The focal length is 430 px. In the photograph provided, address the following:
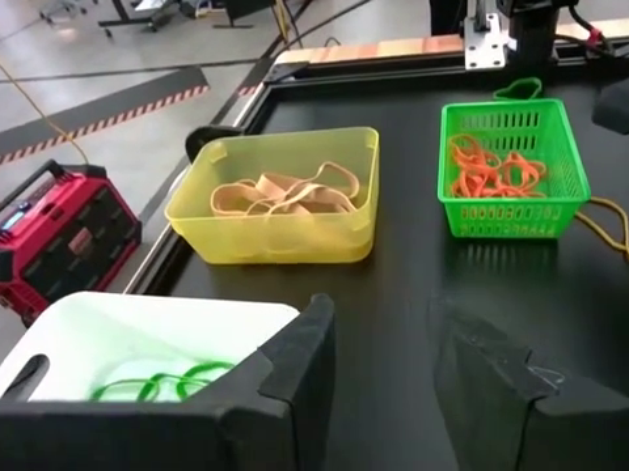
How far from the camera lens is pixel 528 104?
0.406m

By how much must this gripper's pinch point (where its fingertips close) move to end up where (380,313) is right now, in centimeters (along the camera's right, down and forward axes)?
(3.6, 4.3, 23.1)

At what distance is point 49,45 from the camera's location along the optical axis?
445.8cm

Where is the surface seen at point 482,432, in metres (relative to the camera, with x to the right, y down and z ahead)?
(0.029, 0.034, 0.070)

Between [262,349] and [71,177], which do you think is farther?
[71,177]

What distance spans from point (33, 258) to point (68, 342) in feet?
4.302

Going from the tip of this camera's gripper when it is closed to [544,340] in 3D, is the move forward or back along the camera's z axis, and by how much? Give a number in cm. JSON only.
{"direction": "forward", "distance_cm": 18.2}

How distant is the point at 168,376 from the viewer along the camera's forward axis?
0.330 metres

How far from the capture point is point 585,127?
44.7cm

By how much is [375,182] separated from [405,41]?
0.416m

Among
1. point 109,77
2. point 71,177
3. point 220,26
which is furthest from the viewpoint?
point 220,26

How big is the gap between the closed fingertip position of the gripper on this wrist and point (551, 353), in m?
0.237

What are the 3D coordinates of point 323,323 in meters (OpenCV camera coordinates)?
(0.002, 0.018, 0.086)

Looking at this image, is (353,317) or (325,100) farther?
(325,100)

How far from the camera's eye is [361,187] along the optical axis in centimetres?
43.4

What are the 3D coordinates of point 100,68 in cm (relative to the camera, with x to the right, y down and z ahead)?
(-177.5, -138.8, 364.5)

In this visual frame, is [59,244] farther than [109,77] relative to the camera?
No

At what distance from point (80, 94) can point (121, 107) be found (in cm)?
59.1

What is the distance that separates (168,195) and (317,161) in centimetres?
178.3

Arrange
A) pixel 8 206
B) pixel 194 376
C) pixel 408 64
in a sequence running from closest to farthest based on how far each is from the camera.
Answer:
pixel 194 376 → pixel 408 64 → pixel 8 206

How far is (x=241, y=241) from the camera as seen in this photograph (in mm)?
385

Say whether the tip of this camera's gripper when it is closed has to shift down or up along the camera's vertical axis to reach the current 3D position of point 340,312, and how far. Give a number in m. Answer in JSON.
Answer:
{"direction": "down", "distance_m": 0.043}

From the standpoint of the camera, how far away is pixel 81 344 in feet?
1.043

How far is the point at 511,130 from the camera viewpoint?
0.424 metres

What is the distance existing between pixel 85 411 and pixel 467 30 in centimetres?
73.0

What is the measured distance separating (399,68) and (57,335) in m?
0.541

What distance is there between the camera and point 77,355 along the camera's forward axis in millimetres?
319
